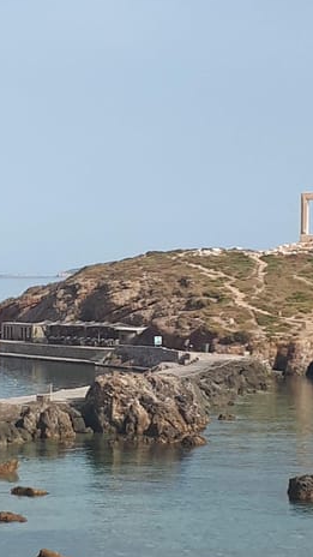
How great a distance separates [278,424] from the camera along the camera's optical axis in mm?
72950

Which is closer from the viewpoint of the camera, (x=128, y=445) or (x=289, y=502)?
(x=289, y=502)

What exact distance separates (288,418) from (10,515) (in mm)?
36296

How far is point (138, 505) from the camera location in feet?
152

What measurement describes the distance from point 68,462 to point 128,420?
8.20 meters

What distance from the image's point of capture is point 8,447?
199ft

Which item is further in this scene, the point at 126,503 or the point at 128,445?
the point at 128,445

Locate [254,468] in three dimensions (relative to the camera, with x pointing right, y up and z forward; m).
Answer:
(4.63, -8.96, 55.57)

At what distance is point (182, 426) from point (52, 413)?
7.28m

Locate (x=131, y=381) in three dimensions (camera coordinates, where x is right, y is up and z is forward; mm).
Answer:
(-1417, -5807, 66560)

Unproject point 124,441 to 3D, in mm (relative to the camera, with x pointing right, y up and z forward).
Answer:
(-1734, -8757, 63284)

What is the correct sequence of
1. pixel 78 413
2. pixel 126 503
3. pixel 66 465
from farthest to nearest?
pixel 78 413 → pixel 66 465 → pixel 126 503

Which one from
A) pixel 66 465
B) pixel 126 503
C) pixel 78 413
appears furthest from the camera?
pixel 78 413

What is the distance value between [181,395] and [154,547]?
27.6m

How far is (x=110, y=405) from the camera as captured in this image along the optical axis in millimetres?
64894

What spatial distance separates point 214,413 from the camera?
7705 cm

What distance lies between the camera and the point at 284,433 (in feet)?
225

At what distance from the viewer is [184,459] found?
2293 inches

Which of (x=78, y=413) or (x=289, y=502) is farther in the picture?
(x=78, y=413)

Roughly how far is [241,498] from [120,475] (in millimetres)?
7218

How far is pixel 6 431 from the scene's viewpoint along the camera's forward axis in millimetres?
62068

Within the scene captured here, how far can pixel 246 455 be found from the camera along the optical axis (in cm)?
5989

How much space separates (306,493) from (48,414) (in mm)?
20772
